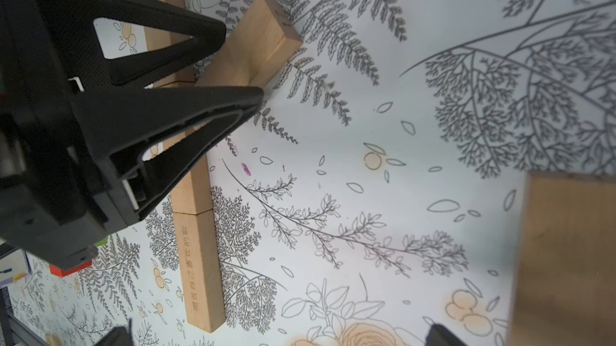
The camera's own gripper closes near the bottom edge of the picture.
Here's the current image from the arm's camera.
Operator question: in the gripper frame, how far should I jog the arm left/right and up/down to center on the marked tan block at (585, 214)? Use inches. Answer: right by 3.5 inches / up by 1.5 inches
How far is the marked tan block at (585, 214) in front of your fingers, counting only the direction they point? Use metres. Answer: about 0.010 metres
